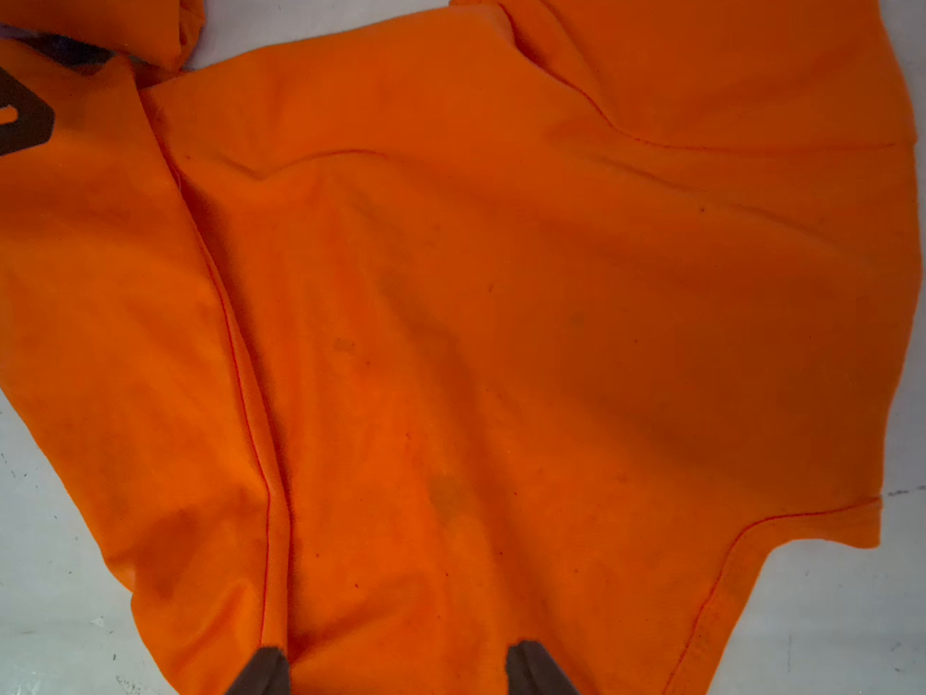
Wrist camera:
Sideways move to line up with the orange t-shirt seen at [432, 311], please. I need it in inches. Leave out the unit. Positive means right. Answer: 0.7
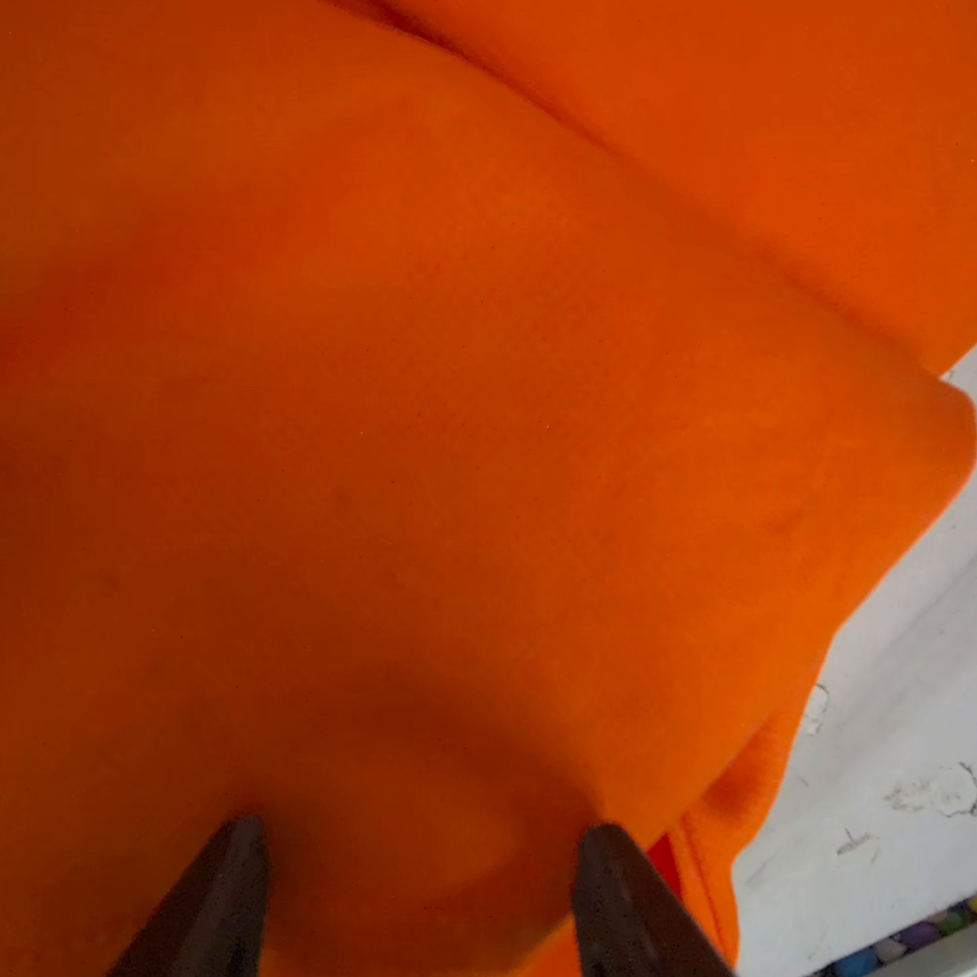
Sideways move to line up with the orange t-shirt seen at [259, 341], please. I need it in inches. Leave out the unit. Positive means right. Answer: -0.9
